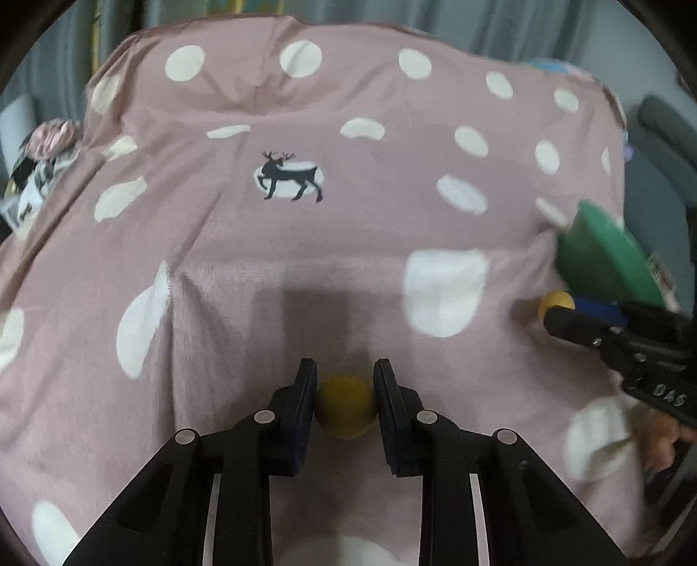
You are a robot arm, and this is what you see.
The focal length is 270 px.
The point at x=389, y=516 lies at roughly 3.7 inches from the camera.
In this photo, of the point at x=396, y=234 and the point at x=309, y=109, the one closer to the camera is the point at x=396, y=234.
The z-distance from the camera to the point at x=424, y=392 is 5.5 inches.
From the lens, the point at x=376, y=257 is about 6.0 inches away.
